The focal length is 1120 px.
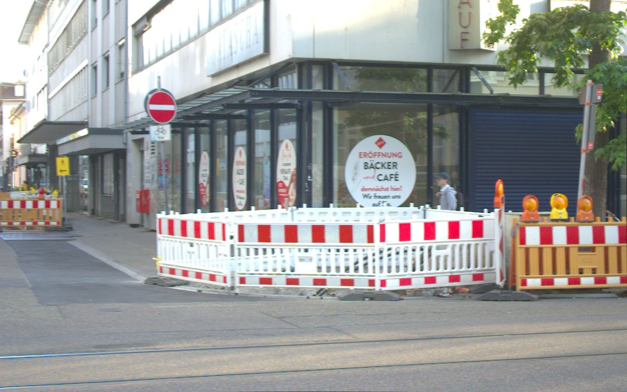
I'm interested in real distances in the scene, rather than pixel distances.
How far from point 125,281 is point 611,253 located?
7620 mm

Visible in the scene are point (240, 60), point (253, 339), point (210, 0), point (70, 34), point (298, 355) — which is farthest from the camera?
point (70, 34)

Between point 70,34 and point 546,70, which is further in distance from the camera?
point 70,34

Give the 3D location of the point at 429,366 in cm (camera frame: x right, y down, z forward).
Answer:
(100, 146, 944)

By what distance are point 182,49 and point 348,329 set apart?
20.0 meters

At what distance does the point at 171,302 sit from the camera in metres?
14.8

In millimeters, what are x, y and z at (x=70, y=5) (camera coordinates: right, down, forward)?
(-14141, -10843, 65560)

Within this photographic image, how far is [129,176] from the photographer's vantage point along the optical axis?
1683 inches

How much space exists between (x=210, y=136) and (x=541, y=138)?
10618 millimetres

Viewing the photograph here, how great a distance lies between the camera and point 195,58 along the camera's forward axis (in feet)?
94.8

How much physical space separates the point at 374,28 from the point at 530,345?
34.6 feet

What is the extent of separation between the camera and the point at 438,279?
1547 cm

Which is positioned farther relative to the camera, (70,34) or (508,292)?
(70,34)

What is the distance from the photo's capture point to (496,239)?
15844 mm

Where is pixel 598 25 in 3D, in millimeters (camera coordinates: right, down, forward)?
(4353, -2504, 16984)

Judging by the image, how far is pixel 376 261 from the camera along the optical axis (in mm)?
18143

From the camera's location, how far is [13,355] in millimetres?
10003

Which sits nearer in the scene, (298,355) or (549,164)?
(298,355)

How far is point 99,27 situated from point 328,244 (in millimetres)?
37113

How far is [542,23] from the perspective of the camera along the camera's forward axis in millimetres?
17141

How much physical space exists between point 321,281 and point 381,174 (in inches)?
213

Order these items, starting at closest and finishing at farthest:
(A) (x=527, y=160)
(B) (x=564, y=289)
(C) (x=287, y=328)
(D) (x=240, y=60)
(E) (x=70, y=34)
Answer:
(C) (x=287, y=328) → (B) (x=564, y=289) → (A) (x=527, y=160) → (D) (x=240, y=60) → (E) (x=70, y=34)

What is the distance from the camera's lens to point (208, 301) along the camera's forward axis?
1493cm
